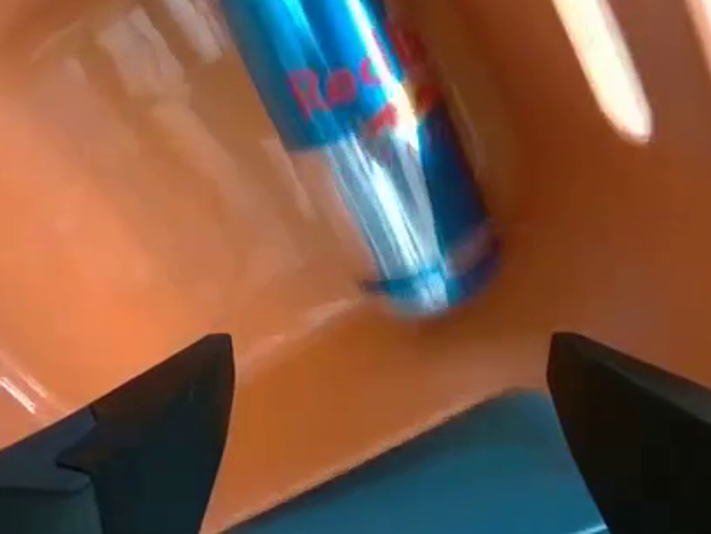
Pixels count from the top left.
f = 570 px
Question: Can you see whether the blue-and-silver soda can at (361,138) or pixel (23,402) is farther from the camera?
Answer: pixel (23,402)

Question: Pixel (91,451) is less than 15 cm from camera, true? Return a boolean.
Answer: true

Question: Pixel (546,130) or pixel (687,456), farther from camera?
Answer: pixel (546,130)

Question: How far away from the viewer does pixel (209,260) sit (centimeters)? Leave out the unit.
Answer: 23.4

